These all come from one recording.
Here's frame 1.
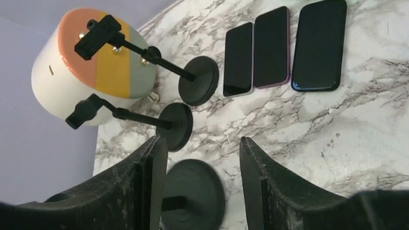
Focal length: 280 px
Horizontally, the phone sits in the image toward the right.
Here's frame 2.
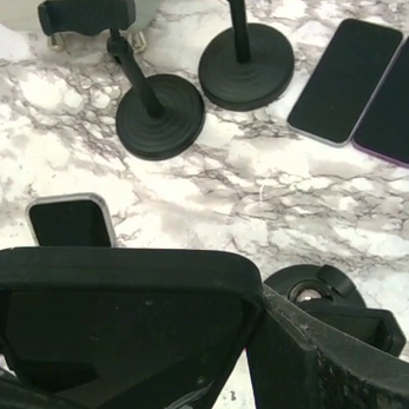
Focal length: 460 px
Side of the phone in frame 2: right.
